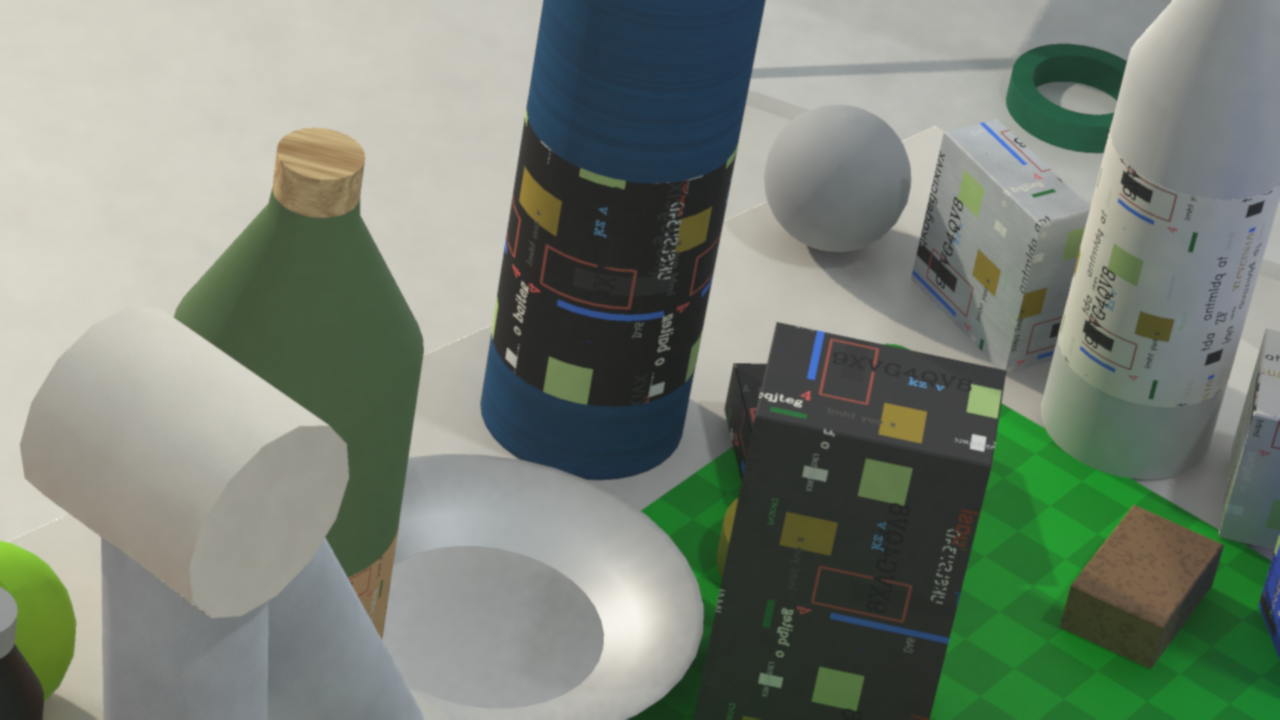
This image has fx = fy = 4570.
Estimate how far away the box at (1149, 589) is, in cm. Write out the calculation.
Real size ≈ 4.8 cm
Edge pixels: (1089, 562), (1193, 609)
Size in the image = √((1193 - 1089)² + (609 - 562)²) = 114 px
Depth = focal length · real size / size in the image = 4570 · 4.8 / 114 = 192.4 cm
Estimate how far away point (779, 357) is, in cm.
173.5
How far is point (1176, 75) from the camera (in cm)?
186.7
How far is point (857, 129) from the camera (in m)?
2.043
